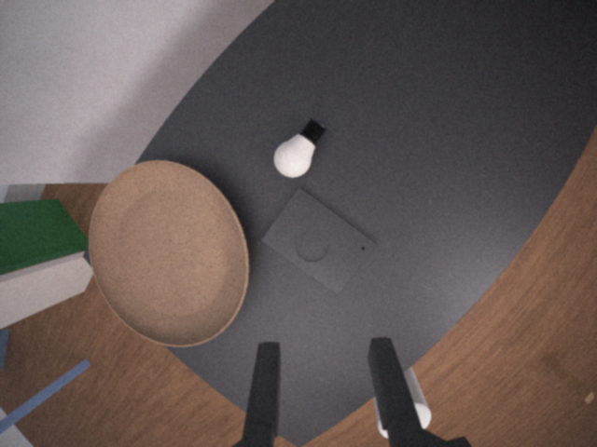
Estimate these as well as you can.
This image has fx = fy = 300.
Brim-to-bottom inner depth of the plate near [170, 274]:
30 millimeters
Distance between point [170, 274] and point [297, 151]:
258 millimeters
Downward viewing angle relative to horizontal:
81°
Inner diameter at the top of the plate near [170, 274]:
266 millimeters
